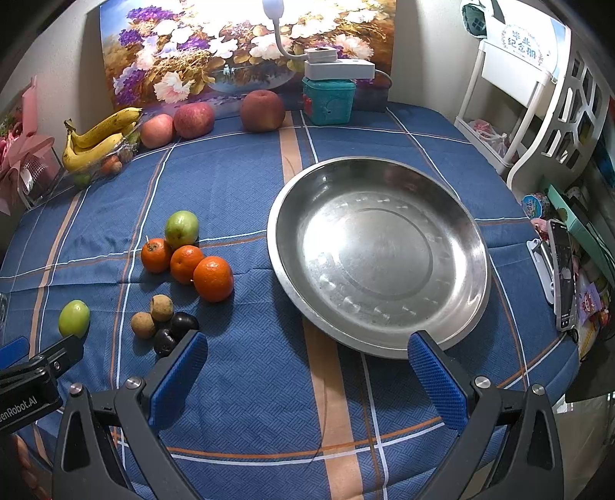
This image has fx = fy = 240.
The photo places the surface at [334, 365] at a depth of 18.0 cm.
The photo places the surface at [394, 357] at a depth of 15.3 cm.
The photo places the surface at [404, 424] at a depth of 15.2 cm.
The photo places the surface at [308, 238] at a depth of 24.1 cm.
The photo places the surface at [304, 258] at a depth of 22.8 cm.
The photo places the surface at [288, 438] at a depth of 14.8 cm.
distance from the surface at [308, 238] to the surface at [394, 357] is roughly 14.3 cm
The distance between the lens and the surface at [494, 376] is 16.5 cm.
